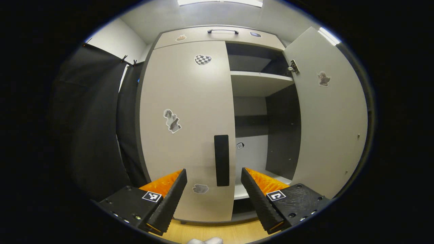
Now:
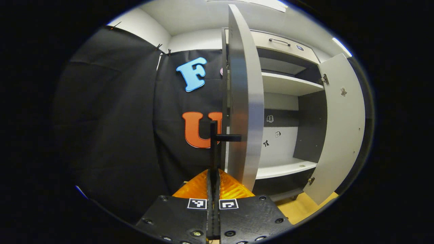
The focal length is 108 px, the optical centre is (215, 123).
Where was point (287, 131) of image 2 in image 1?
[253, 141]
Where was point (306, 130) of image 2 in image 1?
[277, 138]
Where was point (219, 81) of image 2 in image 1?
hidden
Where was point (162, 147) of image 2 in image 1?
[129, 160]
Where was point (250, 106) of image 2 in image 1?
moved
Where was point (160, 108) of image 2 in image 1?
[124, 122]
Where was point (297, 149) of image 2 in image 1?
[269, 162]
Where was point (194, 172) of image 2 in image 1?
hidden
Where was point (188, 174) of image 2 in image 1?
hidden
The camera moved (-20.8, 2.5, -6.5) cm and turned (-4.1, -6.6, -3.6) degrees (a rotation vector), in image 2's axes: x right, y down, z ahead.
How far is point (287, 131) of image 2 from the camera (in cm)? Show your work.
Match in image 1: (253, 141)
Lens distortion: too large to triangulate
Estimated depth ≈ 59.4 cm
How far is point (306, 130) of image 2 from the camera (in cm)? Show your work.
Match in image 1: (277, 138)
Lens distortion: too large to triangulate
Estimated depth ≈ 48.6 cm
